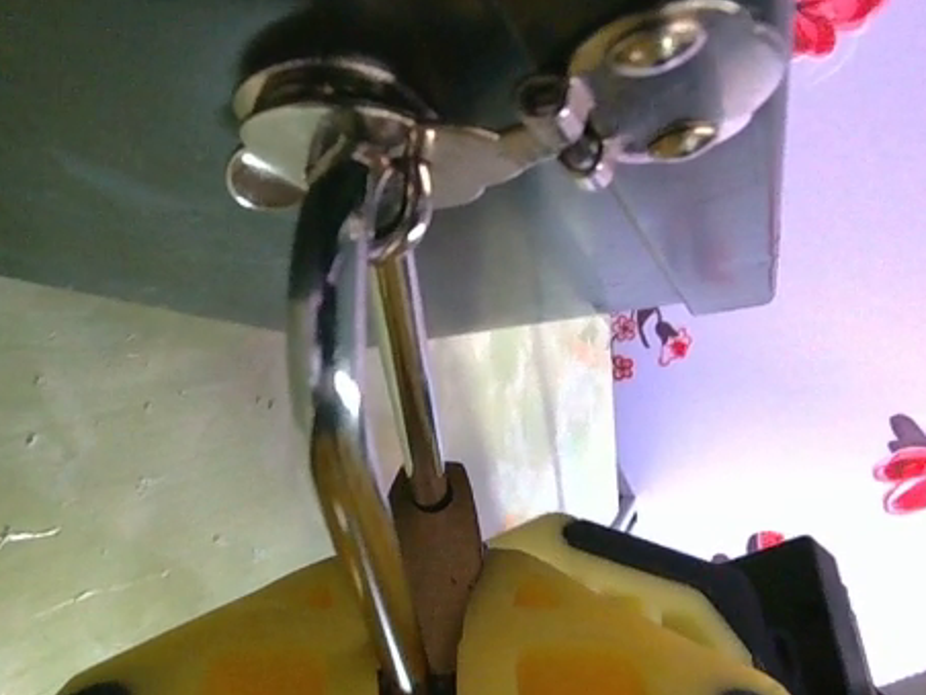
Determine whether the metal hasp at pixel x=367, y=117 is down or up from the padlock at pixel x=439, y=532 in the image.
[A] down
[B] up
B
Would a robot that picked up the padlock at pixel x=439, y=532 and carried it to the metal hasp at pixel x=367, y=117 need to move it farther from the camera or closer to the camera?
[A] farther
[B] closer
B
